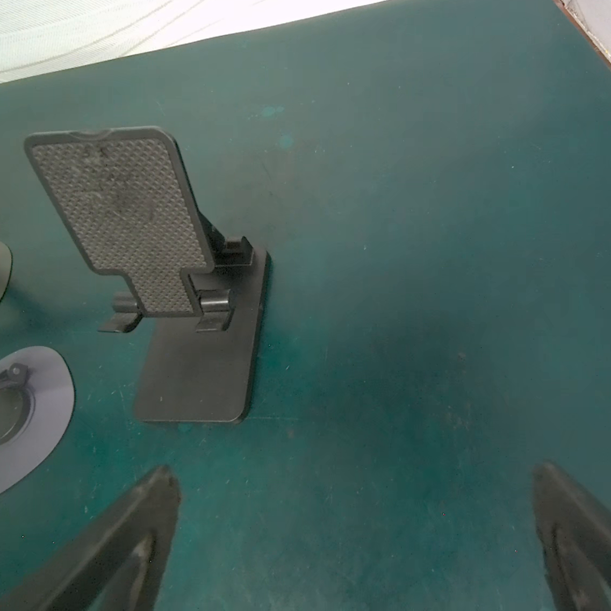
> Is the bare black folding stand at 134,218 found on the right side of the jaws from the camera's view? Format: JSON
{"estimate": false}
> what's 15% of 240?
36
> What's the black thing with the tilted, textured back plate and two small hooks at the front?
It's a folding phone or tablet stand.
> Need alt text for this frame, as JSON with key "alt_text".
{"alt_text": "Wrist camera view of a black folding device stand on a dark green tabletop, with blurred gripper fingers at the bottom corners"}
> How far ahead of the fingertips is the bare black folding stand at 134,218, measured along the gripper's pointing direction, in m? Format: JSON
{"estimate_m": 0.106}
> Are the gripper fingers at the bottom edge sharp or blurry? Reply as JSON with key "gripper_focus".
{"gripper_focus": "blurry"}
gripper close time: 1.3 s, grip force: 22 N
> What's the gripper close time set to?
The gripper close time is 1.3 s.
